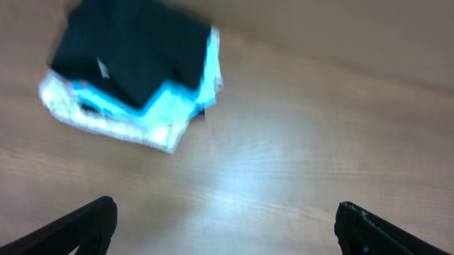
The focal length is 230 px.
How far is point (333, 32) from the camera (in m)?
0.49
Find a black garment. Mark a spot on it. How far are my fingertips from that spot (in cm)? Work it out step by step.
Where the fingertips would meet: pixel (225, 209), depth: about 9.5 cm
Black garment: pixel (145, 40), depth: about 32.2 cm
Ahead = object depth - fingertip depth = 32.2 - 9.5 = 22.7 cm
Right of the fingertips: about -11.4 cm
Down from the fingertips: about -15.7 cm
Total distance = sqrt(ahead^2 + right^2 + down^2) = sqrt(22.7^2 + (-11.4)^2 + (-15.7)^2) = 29.9 cm
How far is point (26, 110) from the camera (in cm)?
44.4
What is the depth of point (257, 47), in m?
0.56
